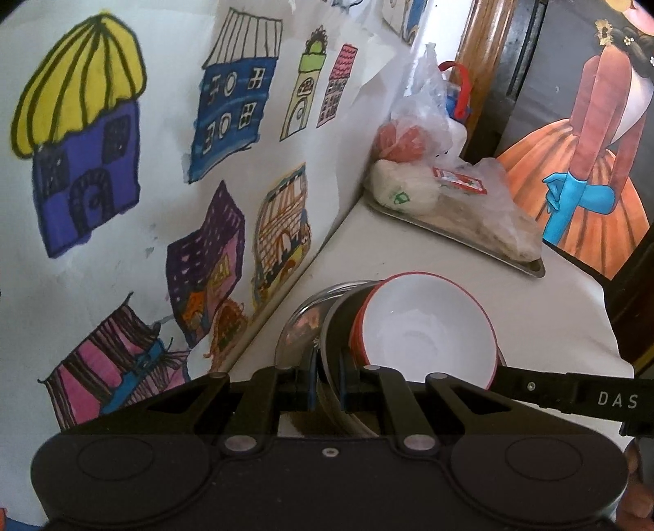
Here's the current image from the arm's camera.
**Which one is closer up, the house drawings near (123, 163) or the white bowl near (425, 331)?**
house drawings

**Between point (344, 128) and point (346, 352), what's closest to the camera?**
point (346, 352)

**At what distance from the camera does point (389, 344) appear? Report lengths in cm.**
16.7

